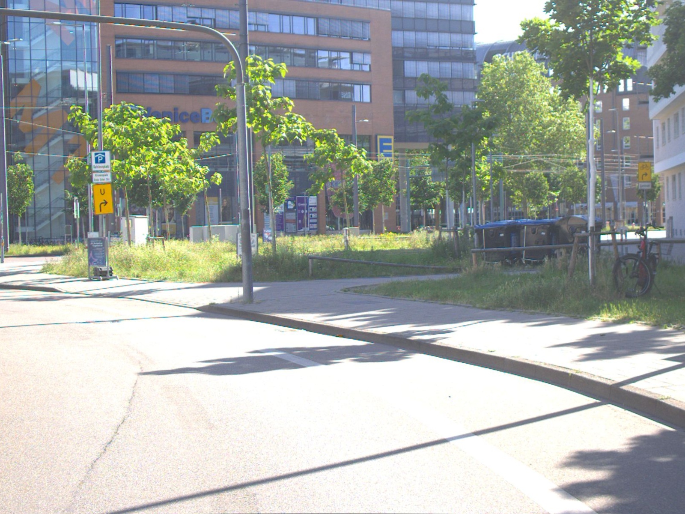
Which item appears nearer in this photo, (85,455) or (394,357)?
(85,455)

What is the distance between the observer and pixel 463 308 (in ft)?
77.4

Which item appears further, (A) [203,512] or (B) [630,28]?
(B) [630,28]

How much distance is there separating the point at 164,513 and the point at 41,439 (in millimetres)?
3033

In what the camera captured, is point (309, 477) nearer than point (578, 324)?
Yes

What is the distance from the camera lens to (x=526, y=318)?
67.4 feet

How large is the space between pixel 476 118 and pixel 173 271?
36.8 feet

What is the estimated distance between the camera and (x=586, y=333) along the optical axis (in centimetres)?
1766

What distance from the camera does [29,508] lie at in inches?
316

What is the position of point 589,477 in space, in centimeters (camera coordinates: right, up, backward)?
(151, -134, -903)

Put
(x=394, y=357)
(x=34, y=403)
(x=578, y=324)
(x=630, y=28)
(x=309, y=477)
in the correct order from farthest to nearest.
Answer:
(x=630, y=28) → (x=578, y=324) → (x=394, y=357) → (x=34, y=403) → (x=309, y=477)

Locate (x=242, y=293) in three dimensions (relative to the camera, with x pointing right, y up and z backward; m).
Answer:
(-2.17, -0.79, -31.72)

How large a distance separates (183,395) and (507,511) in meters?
5.93

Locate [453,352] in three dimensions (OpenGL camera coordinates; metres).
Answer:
(1.32, -1.13, -17.48)

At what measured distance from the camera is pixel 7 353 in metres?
18.4

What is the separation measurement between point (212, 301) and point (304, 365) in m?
14.0

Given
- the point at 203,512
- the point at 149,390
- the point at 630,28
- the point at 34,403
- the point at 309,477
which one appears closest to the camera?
the point at 203,512

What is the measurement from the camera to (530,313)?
21542mm

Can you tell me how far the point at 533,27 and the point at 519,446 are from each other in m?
14.9

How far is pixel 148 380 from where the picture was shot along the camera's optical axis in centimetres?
1497

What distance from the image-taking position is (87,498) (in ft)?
27.4

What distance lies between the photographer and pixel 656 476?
8.91 m

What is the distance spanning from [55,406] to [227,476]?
4.08 metres
